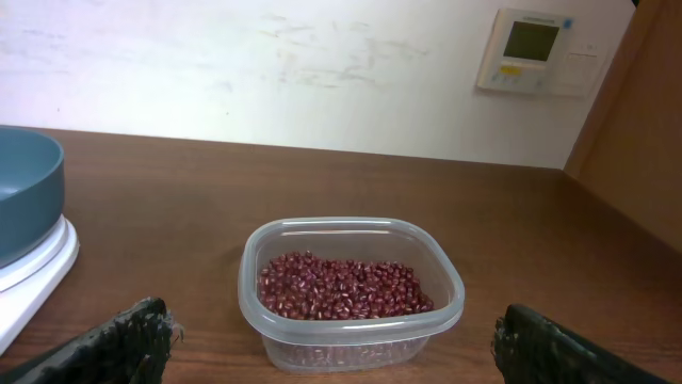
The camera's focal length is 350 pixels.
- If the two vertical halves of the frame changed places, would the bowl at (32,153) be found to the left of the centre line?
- No
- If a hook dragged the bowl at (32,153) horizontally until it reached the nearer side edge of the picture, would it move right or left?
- Left
